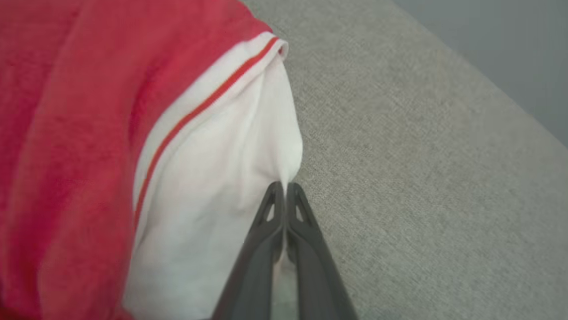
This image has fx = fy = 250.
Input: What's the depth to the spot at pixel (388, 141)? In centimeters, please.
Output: 15.4
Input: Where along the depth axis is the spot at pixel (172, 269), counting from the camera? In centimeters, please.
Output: 10.4
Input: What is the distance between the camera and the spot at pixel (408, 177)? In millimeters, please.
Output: 150
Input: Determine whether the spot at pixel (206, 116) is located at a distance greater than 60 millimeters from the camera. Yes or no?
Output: yes
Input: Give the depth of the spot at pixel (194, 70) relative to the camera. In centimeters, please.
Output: 11.9
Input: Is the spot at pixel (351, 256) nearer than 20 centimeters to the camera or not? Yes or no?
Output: yes
